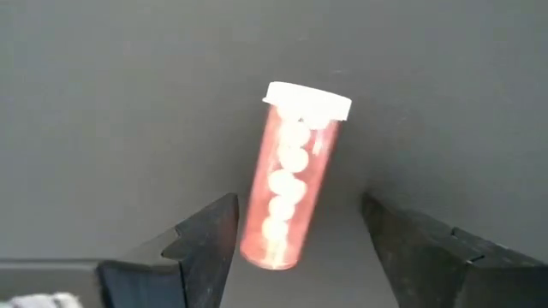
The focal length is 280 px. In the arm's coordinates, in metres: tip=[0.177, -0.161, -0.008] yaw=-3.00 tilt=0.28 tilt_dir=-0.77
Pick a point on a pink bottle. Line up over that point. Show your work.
Pink bottle: at (291, 179)
Going straight down, the gripper lands at: (301, 202)
Offset right in the image ≈ -0.002 m
Offset up in the image ≈ 0.012 m
Image right, in the arm's axes = (cos(yaw), sin(yaw)) = (cos(-3.00), sin(-3.00)) = (-0.990, -0.141)
Image up, in the arm's axes = (-sin(yaw), cos(yaw)) = (0.141, -0.990)
Move = offset right * image right + offset up * image up = -0.002 * (-0.990, -0.141) + 0.012 * (0.141, -0.990) = (0.004, -0.012) m
Target = tip + move = (0.177, -0.161) + (0.004, -0.012) = (0.181, -0.173) m
Distance to move = sqrt(0.004^2 + (-0.012)^2) = 0.013 m
Lined up already (within 0.02 m)? 0.013 < 0.02, so yes
